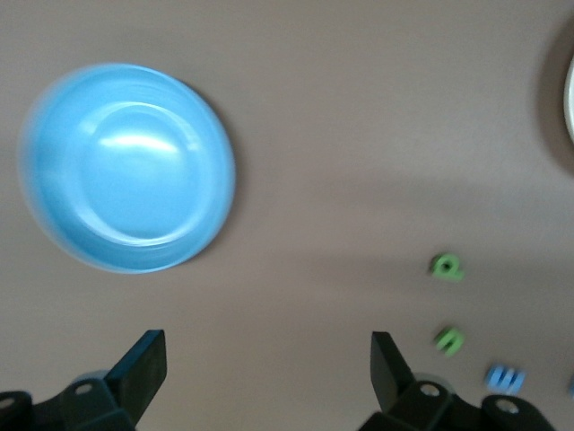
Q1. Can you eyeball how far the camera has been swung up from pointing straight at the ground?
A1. 10 degrees

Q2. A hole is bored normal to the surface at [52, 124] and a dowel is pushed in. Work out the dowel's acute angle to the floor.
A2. 63 degrees

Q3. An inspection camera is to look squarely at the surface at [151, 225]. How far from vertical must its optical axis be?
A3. 3 degrees

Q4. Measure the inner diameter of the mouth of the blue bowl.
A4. 19.1 cm

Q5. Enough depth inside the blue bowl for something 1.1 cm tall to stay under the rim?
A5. yes

